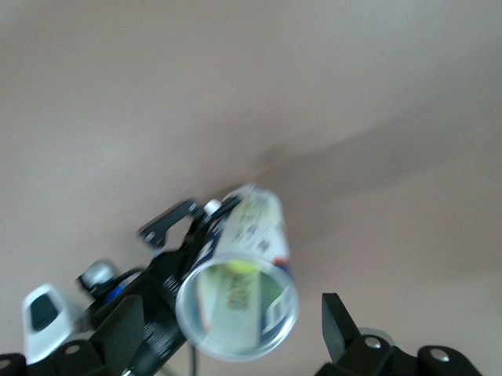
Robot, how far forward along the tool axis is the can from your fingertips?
around 7.5 cm

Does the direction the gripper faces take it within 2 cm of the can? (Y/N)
N

